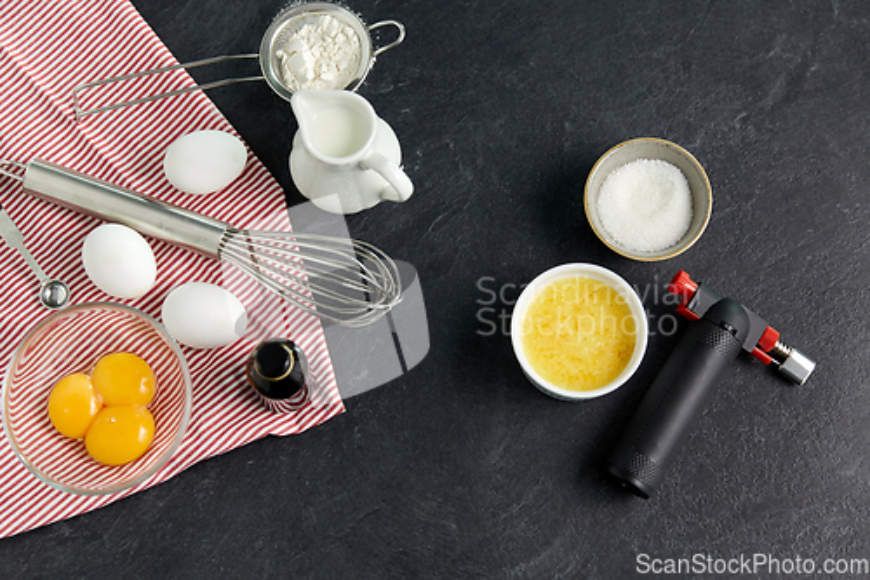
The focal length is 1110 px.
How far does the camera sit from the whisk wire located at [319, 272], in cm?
Around 78 cm

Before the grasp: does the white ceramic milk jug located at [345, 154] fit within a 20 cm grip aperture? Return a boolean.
True

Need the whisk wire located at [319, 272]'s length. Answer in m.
Around 0.13 m

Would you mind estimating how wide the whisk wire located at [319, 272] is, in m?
Around 0.05 m

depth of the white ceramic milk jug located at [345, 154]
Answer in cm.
Around 71 cm

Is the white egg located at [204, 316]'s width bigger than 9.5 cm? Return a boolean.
False

